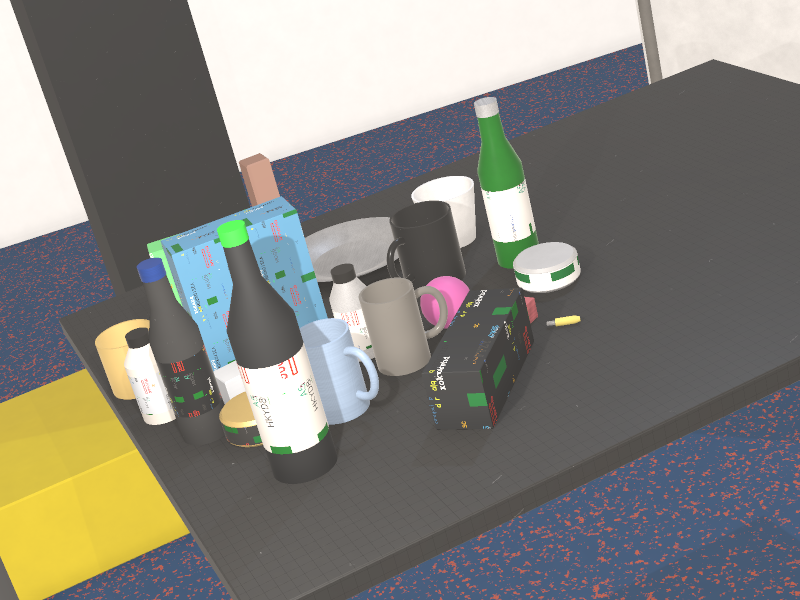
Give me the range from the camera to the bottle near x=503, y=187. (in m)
1.91 m

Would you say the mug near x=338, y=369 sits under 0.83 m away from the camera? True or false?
false

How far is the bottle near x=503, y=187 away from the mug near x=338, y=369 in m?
0.39 m

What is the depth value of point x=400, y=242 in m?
1.93 m

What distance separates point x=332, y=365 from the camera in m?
1.67 m

